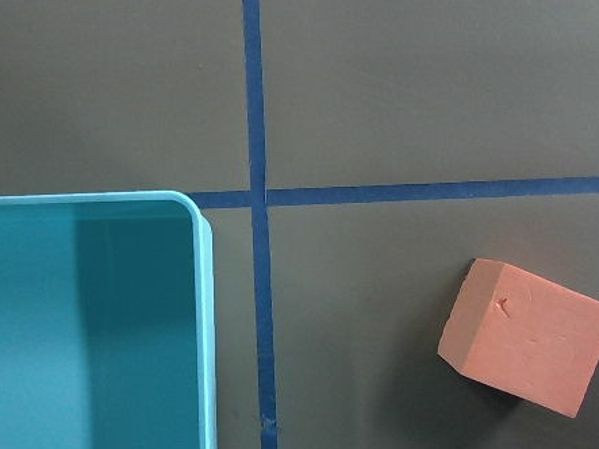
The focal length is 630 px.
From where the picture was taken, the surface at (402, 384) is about 37.5 centimetres away.
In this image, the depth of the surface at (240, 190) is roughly 37.1 centimetres.
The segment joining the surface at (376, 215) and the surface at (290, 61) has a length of 10.4 centimetres.
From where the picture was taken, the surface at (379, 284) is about 37.4 centimetres away.
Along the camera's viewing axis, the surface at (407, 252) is 37.3 centimetres out.
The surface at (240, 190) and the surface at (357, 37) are 11.3 centimetres apart.
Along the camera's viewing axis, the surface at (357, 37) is 37.1 centimetres out.
